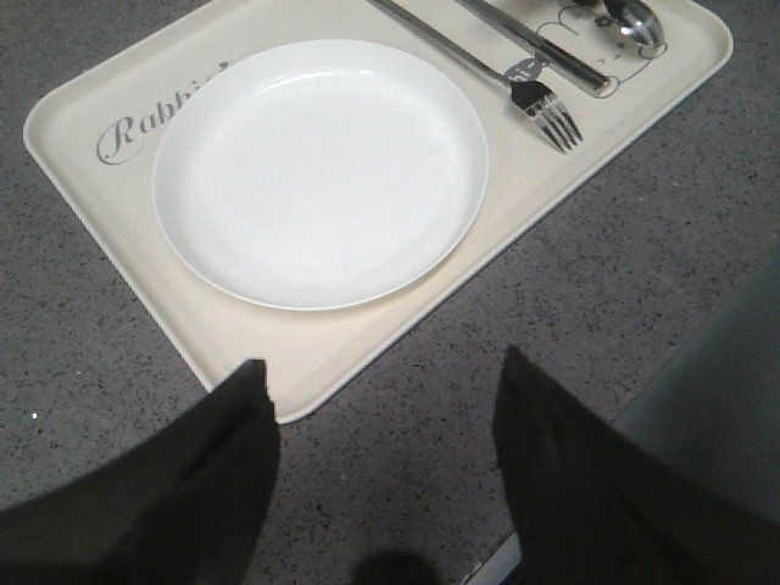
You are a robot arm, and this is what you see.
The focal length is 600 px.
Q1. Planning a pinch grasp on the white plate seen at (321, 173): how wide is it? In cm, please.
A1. Around 18.2cm

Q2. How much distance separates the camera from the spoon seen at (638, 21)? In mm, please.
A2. Around 377mm

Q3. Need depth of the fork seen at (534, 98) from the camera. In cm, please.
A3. Around 34.8cm

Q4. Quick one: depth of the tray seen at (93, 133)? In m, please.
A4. Around 0.371m

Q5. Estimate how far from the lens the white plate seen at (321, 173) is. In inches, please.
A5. Around 13.6in

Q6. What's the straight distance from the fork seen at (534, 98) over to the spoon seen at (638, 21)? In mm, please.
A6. Around 95mm

